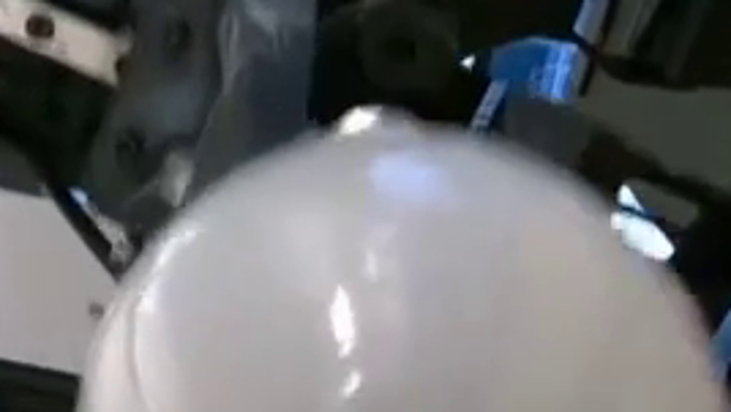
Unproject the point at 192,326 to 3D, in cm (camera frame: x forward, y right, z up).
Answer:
(8.4, -1.7, -1.2)

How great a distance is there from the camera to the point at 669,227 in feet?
0.647

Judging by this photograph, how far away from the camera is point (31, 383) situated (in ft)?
2.034

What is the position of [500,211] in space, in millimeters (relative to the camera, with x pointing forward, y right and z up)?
(87, 13, -1)

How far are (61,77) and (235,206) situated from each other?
4.31 inches

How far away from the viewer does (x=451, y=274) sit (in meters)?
0.083

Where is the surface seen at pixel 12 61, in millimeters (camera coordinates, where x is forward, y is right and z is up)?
(183, -76, 31)

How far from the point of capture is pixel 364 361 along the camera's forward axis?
3.13 inches

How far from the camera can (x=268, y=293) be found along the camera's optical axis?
83mm

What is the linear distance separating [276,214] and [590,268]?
3.0 centimetres

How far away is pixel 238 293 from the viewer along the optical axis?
0.084m

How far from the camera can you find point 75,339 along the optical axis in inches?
131.62

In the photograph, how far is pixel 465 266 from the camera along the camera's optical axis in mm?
83

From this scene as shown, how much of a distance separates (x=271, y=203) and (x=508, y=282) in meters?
0.024

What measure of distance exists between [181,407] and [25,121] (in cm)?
12.3

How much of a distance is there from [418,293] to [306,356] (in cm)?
1.2

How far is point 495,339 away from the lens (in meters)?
0.081
